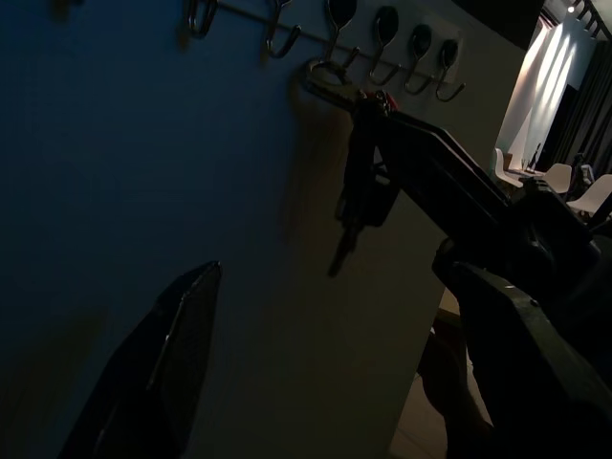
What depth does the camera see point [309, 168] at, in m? roughly 0.205m
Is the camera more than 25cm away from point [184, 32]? no
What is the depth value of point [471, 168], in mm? roughly 161mm
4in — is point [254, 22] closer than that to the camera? no
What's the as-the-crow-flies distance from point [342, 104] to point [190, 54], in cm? roughly 7.8cm
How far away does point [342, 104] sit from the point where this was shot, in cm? roughly 19.0cm
